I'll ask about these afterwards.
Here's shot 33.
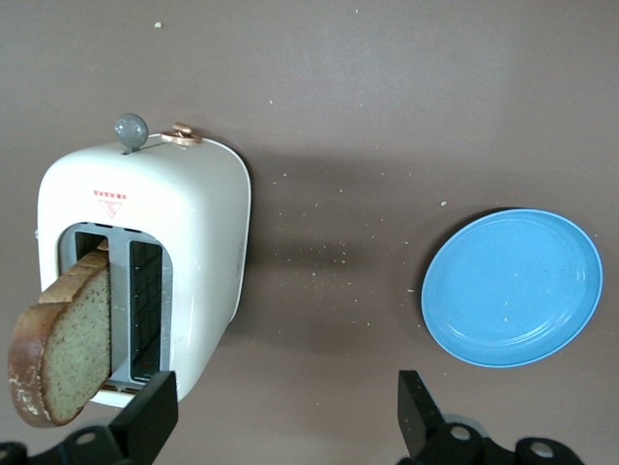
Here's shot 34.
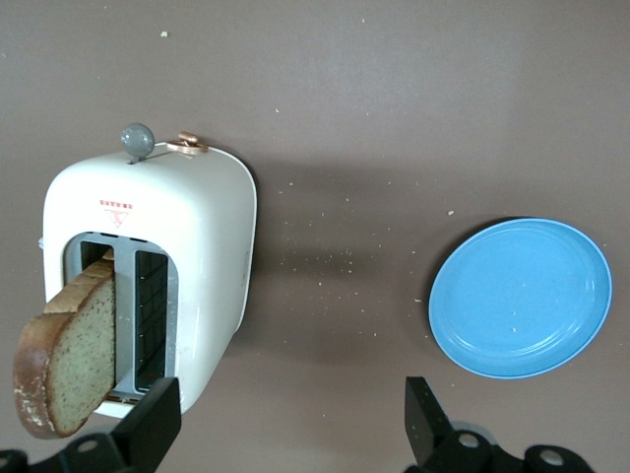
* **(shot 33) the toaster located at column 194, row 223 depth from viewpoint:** 0.272 m.
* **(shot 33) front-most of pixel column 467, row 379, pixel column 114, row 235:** Pixel column 114, row 235.
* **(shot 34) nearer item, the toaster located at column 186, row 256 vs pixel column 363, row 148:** The toaster located at column 186, row 256.
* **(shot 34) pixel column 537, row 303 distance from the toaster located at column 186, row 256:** 0.393 m.
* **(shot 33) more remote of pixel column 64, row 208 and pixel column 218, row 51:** Pixel column 218, row 51.
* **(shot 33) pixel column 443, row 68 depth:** 0.373 m.
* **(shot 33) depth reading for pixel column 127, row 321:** 0.301 m.
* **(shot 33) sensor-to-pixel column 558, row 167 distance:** 0.397 m.
